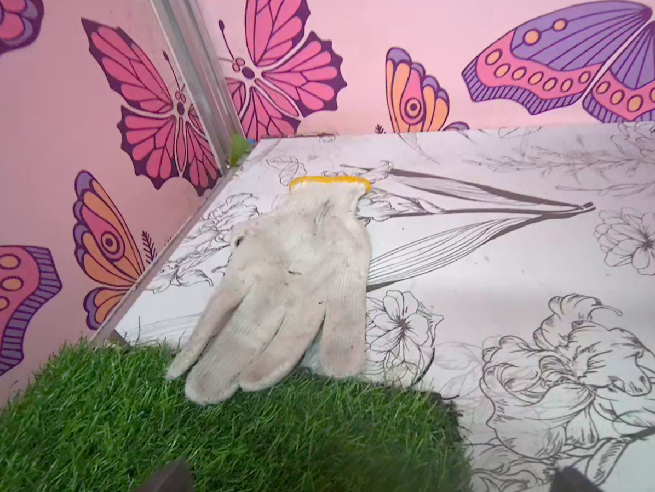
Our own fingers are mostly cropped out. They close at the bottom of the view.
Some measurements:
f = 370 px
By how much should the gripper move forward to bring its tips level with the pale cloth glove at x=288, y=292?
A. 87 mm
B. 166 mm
B

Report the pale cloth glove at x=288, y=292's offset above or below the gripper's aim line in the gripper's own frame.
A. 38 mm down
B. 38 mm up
A

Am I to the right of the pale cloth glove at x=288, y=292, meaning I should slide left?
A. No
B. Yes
B

